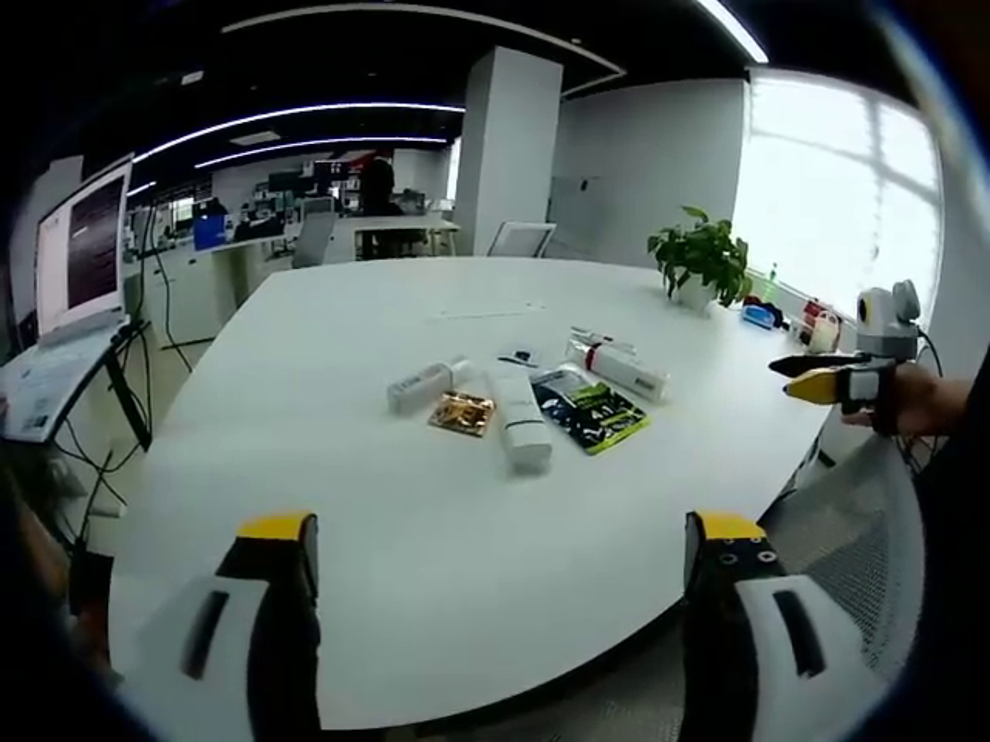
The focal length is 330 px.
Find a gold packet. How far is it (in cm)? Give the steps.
Pixel: (463, 411)
Endpoints: (438, 405), (488, 420)
Apparent span = √((488 - 438)² + (420 - 405)²) = 52 px
Physical span ≈ 6.2 cm
Depth = focal length × physical span / apparent span = 330 × 6.2 / 52 = 39.3 cm
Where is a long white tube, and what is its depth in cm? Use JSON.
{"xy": [520, 418], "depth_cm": 32.9}
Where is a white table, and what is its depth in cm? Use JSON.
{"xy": [387, 527], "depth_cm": 23.0}
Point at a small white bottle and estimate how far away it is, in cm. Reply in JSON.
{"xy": [423, 385], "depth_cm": 37.1}
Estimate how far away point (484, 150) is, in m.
2.404
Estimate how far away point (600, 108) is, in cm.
267.7
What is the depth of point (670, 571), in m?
0.207
